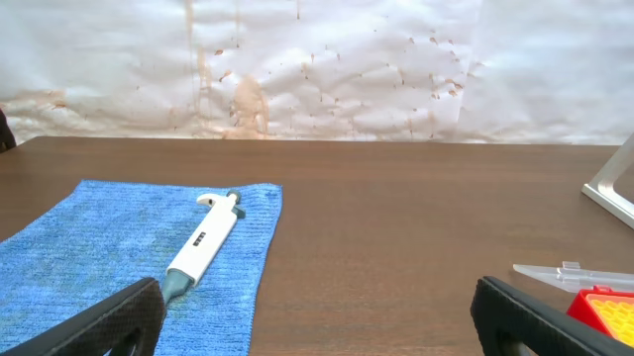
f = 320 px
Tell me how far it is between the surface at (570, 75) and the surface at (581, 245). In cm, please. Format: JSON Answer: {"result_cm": 36.4}
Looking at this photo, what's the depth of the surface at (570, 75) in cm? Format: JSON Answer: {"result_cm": 57.0}
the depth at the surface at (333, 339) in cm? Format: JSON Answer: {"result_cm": 26.7}
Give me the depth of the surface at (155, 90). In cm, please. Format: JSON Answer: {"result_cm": 58.5}
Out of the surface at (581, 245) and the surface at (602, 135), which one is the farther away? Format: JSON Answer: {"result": "surface at (602, 135)"}
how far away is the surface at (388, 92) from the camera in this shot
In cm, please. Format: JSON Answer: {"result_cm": 58.4}
